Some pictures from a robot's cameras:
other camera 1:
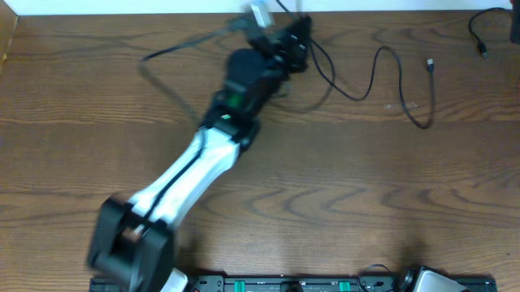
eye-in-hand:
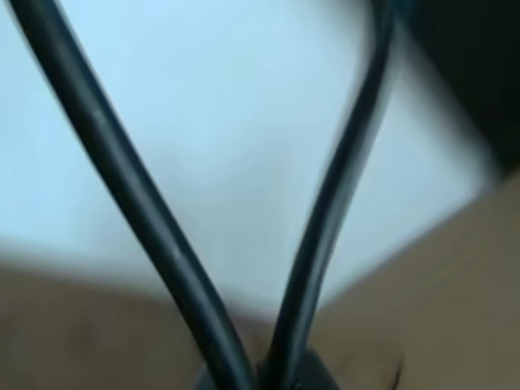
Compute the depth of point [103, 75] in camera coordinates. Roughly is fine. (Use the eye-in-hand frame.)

~43 cm

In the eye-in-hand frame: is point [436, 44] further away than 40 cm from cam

yes

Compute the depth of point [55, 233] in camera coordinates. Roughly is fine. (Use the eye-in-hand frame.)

~56 cm

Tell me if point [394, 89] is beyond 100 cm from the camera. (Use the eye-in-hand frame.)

no

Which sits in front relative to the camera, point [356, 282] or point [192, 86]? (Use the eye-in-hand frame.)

point [192, 86]

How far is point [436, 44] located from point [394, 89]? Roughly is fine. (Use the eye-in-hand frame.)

~7 cm

